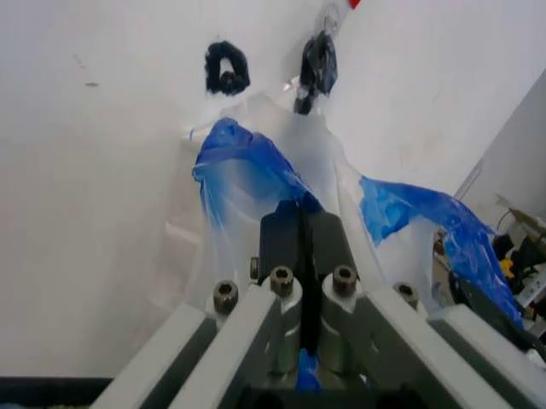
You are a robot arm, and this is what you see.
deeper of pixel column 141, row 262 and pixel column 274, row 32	Pixel column 141, row 262
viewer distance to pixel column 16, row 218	33.3 centimetres
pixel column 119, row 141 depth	34.1 centimetres
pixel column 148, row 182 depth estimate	37.6 centimetres
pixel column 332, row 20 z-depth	37.4 centimetres
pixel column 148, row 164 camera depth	36.6 centimetres
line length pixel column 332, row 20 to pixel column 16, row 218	44.5 centimetres
